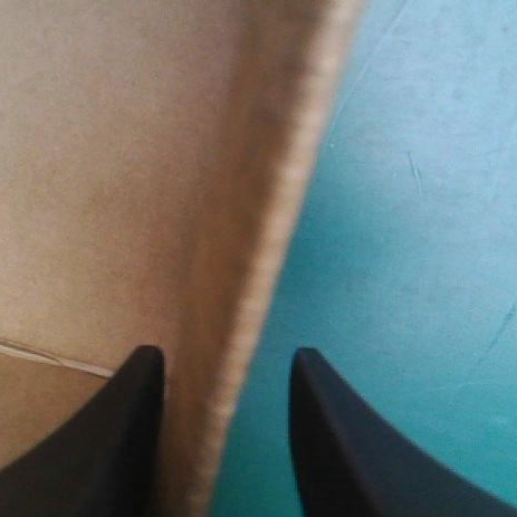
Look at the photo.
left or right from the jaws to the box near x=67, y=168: left
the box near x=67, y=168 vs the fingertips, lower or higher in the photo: higher
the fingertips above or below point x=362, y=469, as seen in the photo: above
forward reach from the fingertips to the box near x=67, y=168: 59 mm
